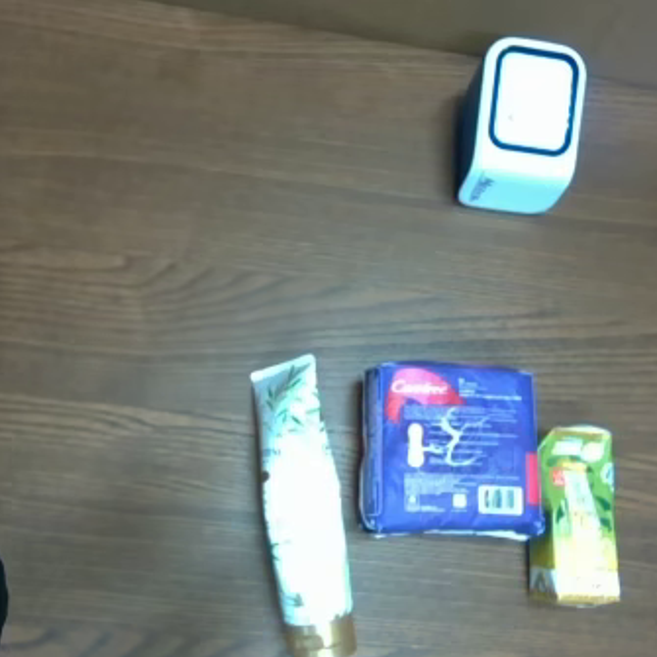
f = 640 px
Tell me how much farther the gripper must advance to line up with the tube @ <297, 459>. Measure in cm.
29.8 cm more.
Left or right of the gripper: the tube @ <297, 459>?
The tube @ <297, 459>? left.
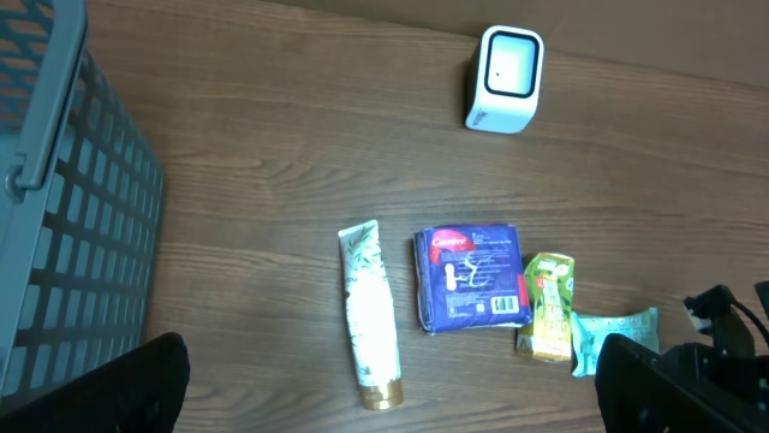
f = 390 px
Tell me how much farther the gripper must advance to line up with the tissue pack @ <474, 295>. Measure in cm.
30.0 cm more.
Left or right of the gripper: the tissue pack @ <474, 295>?
The tissue pack @ <474, 295>? right.
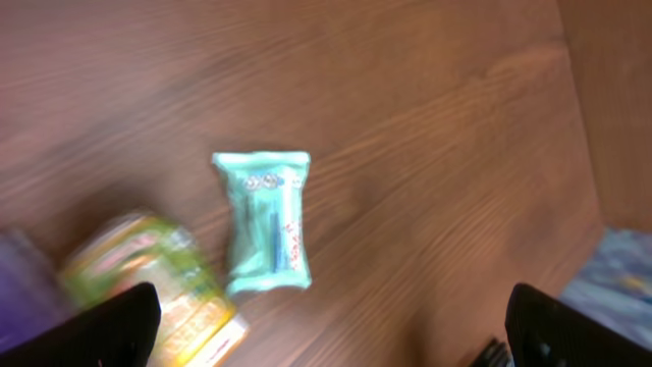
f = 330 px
Tell me how much farther the gripper must advance to line up with the teal wipes pack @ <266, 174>. Measure in cm.
18.8 cm more.
Left or right of the gripper: the teal wipes pack?
The teal wipes pack? left.
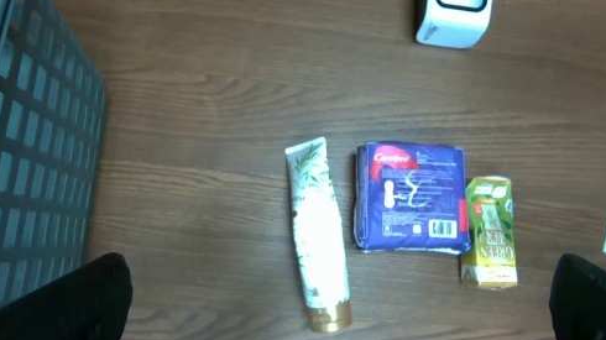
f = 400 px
Tell me how much farther the gripper must advance to line up with the tissue pack @ <411, 205>. Measure in cm.
30.5 cm more.
Left or right of the gripper: the tube?
The tube? left.
